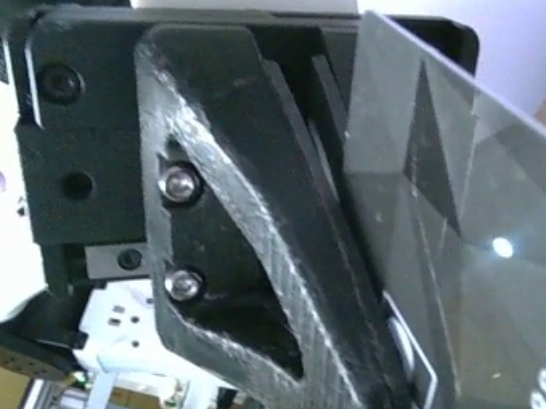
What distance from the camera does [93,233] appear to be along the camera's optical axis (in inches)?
5.58

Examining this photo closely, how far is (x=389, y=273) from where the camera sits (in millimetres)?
72

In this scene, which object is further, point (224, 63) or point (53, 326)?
point (53, 326)

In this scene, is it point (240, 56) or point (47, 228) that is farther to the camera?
point (47, 228)

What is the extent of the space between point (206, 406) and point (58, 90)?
1.41 m

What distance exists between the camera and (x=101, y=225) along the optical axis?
0.464ft

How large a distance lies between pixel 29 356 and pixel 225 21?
0.39m

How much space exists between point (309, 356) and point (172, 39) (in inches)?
2.37

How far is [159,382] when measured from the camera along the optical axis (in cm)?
146.1

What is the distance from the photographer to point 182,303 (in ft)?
0.40

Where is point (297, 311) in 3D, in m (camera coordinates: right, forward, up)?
(0.003, 0.078, -0.014)

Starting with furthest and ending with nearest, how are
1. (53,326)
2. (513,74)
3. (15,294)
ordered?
(513,74)
(53,326)
(15,294)

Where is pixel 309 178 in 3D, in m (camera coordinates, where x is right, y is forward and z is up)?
(0.005, 0.088, 0.003)

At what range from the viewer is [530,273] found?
0.150 feet

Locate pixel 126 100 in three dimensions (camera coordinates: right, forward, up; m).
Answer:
(-0.028, 0.124, 0.020)

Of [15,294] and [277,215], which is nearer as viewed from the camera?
[277,215]

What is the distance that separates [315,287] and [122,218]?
0.08m

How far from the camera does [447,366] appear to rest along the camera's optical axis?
5.9 cm

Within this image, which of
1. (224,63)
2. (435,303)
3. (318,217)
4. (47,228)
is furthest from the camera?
(47,228)

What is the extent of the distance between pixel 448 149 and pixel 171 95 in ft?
0.19

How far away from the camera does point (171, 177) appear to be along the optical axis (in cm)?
11.4

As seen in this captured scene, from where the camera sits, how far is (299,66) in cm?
12.0

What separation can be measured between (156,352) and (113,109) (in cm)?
36.0
